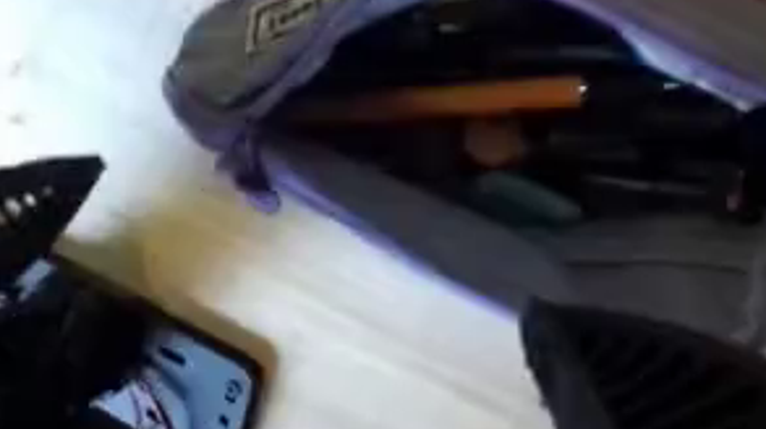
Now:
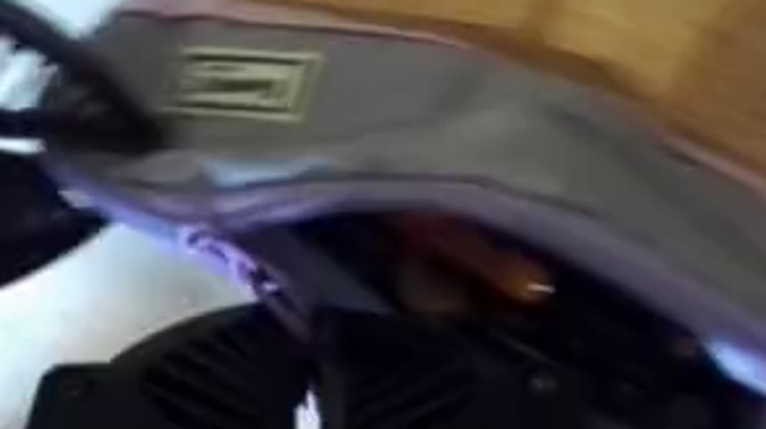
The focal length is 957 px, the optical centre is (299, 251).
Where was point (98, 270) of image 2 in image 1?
hidden
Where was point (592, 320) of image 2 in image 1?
[651, 106]
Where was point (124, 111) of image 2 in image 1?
moved
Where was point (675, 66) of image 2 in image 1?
out of view
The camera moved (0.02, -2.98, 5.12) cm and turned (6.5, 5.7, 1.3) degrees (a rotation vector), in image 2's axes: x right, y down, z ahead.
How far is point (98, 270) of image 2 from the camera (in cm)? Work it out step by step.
Same point in image 1: hidden, so can't triangulate
Estimated depth ~ 35.2 cm
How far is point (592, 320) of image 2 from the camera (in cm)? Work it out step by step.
Same point in image 1: (651, 106)
Lens distortion: small
With the camera's turn undone = (651, 106) rotated by (-6.5, -5.7, -1.3) degrees = (541, 212)
Shift in y = 212 - 320 = -108 px
Pixels from centre = 212 - 251 = -39 px
Depth = (focal length * move down - pixels from centre * move ahead) / shift = (957 * (-2.98) - (-39) * 5.12) / (-108) = (-2851.86 - (-199.68)) / (-108) = -2652.18 / (-108) = 24.6 cm
